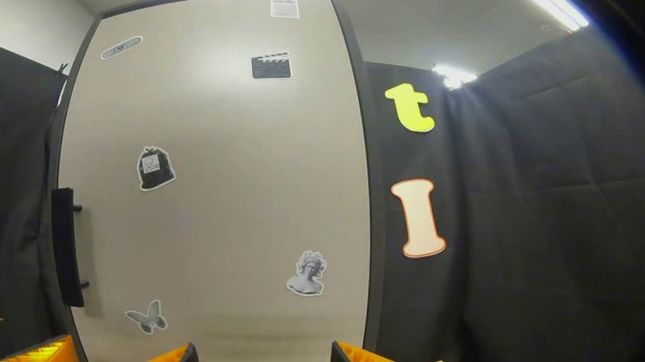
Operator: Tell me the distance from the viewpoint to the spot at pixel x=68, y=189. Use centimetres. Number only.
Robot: 18.8
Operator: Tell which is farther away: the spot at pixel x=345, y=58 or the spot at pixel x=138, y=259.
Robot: spot at pixel x=345, y=58
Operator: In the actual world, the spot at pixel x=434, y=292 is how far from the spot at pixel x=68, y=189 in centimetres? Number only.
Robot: 107.2
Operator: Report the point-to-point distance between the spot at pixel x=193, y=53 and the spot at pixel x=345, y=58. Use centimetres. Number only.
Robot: 18.5
